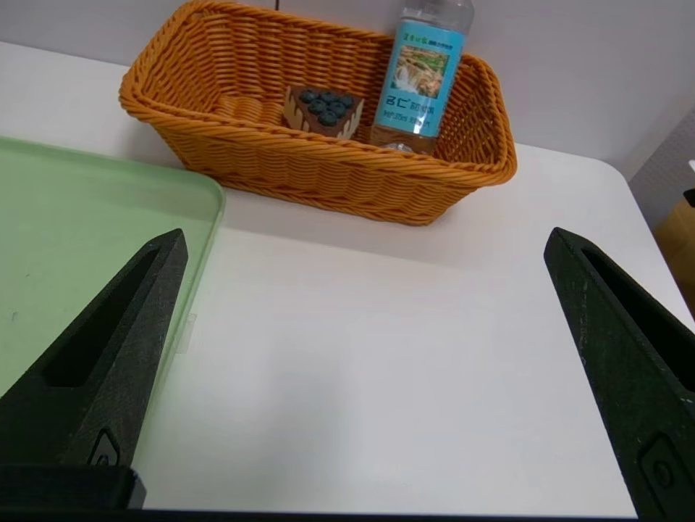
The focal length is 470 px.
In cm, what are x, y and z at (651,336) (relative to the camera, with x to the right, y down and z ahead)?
(6.1, 1.5, 9.7)

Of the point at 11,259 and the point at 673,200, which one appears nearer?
the point at 11,259

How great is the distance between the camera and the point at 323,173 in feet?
1.174

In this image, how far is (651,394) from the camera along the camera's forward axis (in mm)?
86

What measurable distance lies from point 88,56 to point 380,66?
0.311 m

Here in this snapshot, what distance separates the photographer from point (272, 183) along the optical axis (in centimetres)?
38.5

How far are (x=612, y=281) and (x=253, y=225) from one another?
304 millimetres

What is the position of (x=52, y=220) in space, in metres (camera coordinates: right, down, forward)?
(-0.220, -0.031, 0.339)

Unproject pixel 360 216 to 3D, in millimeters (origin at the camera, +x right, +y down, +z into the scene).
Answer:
(10, -38, 410)

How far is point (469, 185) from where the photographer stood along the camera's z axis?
1.120ft

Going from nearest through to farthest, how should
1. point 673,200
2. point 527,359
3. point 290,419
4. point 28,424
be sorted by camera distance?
point 28,424
point 290,419
point 527,359
point 673,200

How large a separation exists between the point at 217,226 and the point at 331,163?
0.332 ft

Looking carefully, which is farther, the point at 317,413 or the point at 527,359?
the point at 527,359

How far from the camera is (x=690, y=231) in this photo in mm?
1828

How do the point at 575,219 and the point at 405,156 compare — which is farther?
the point at 575,219

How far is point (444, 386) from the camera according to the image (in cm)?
31.6

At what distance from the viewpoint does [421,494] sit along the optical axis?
266 mm

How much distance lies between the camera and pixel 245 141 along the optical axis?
0.316 metres

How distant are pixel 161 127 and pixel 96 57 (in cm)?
25.8

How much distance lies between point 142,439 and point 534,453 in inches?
9.26

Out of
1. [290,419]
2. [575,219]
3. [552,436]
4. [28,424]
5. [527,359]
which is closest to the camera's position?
[28,424]

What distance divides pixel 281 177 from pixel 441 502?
0.829ft

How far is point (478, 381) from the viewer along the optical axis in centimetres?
32.3
